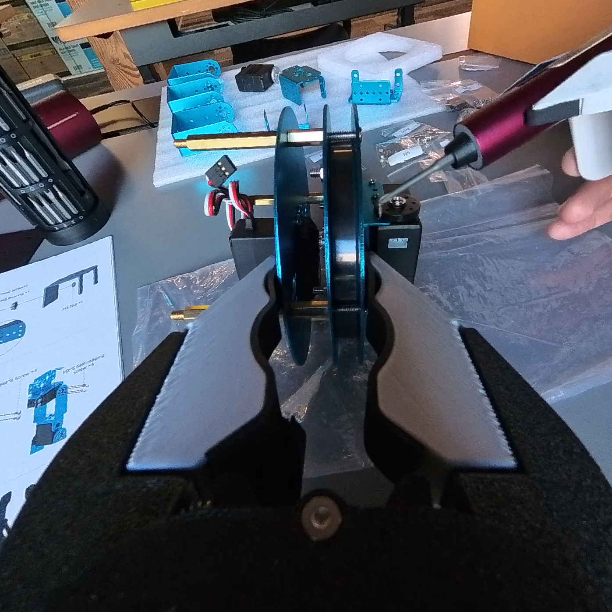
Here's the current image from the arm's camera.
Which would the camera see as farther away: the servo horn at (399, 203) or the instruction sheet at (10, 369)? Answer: the instruction sheet
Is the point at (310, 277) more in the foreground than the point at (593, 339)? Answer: yes
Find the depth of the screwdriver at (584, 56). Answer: 4.5in
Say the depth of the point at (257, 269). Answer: 4.7in
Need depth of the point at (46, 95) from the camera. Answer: 17.2in
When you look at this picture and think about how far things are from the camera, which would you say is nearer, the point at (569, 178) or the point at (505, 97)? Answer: the point at (505, 97)
